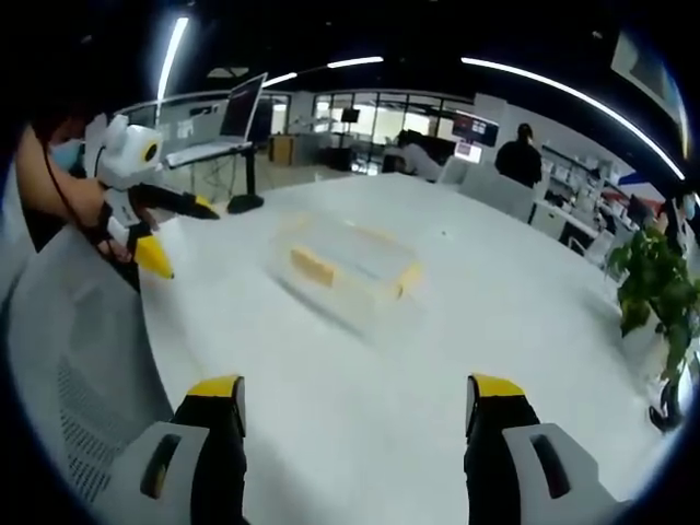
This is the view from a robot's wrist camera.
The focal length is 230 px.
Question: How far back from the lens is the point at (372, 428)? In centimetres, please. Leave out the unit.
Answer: 16.6

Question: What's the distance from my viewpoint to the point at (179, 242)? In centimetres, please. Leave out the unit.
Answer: 36.9

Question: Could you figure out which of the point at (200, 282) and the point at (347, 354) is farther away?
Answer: point at (200, 282)

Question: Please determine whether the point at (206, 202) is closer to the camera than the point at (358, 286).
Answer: No

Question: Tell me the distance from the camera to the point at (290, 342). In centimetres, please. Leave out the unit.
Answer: 23.3

